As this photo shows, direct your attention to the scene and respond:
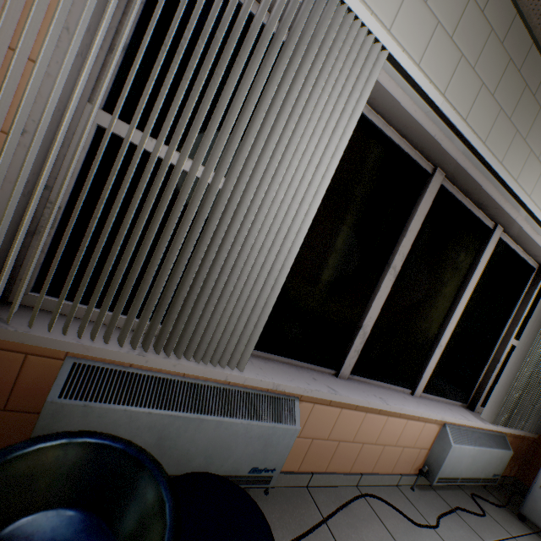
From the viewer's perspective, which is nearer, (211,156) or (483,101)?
(211,156)

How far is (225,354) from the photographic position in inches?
49.9

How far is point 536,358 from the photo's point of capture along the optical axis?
8.24ft

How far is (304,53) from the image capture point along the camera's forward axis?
1134 mm

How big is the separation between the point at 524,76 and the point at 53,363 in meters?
3.15

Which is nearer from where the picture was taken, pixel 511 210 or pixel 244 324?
pixel 244 324

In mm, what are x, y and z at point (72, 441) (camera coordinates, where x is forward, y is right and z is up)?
(585, -429, -370)

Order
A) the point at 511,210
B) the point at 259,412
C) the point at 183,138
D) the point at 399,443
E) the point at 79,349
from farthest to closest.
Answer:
the point at 399,443, the point at 511,210, the point at 259,412, the point at 183,138, the point at 79,349

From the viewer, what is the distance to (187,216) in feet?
3.51

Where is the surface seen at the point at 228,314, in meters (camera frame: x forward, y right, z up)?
(1.21, -0.19, -0.19)

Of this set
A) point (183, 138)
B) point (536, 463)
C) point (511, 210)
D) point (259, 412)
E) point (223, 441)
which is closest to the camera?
point (183, 138)

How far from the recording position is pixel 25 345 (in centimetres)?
105

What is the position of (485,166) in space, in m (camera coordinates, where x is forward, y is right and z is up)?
(1.73, 1.37, 0.66)

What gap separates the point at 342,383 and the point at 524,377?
1959 mm

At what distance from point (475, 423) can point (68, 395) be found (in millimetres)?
3089

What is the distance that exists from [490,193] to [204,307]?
6.86 ft

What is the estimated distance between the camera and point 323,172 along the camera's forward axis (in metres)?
1.22

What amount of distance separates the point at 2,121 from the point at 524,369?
3.80 meters

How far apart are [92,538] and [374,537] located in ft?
6.28

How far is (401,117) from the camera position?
1.55 m

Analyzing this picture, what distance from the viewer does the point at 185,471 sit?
1.30 metres

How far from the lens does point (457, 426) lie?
2455 mm

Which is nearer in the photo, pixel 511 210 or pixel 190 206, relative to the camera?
pixel 190 206
